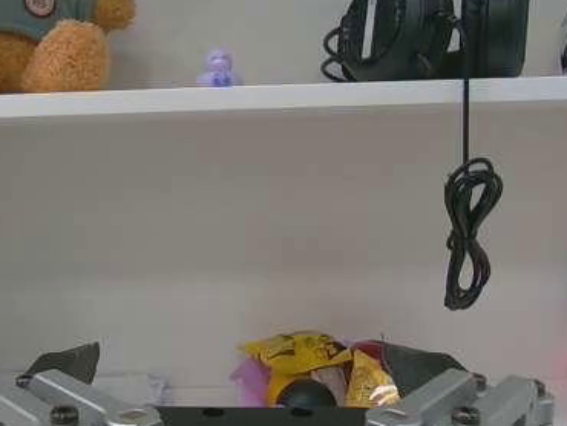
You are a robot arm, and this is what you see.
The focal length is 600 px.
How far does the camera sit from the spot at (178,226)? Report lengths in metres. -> 0.717 m.
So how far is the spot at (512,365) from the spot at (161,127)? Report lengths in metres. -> 0.518 m.
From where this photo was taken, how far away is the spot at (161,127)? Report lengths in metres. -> 0.699 m.
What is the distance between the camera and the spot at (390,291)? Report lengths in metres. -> 0.750 m.
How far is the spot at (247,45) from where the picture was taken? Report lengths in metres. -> 0.704 m.
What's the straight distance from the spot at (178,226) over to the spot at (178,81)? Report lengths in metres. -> 0.172 m.
